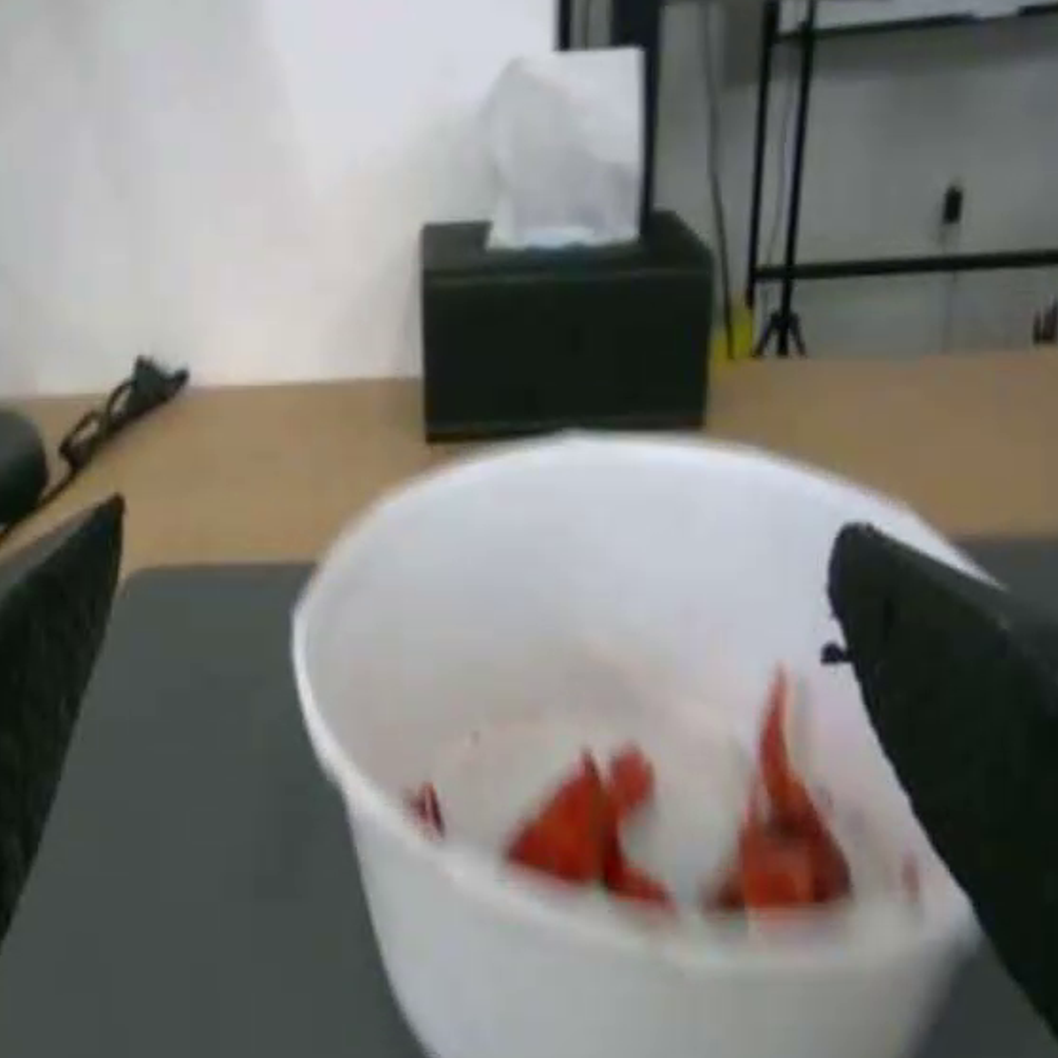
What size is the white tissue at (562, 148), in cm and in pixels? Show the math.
True size ≈ 10.6 cm
Edge pixels: (489, 148), (641, 148)
Size in the image = 641 − 489 = 152 px
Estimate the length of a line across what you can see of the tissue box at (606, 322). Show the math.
True size ≈ 20.1 cm
Edge pixels: (421, 332), (713, 317)
Size in the image = √((713 − 421)² + (332 − 317)²) = 292 px
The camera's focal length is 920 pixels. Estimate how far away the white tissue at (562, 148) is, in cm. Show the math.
Distance from the camera = focal length × true size ÷ size in the image = 920 × 10.6 ÷ 152 = 64.2 cm
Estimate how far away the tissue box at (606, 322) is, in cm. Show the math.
Distance from the camera = focal length × true size ÷ size in the image = 920 × 20.1 ÷ 292 = 63.3 cm
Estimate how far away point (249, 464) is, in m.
0.662
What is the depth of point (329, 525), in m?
0.583
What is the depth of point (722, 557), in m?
0.376
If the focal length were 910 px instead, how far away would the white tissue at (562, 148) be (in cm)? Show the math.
Distance from the camera = focal length × true size ÷ size in the image = 910 × 10.6 ÷ 152 = 63.5 cm
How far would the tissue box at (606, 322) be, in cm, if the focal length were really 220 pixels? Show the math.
Distance from the camera = focal length × true size ÷ size in the image = 220 × 20.1 ÷ 292 = 15.1 cm
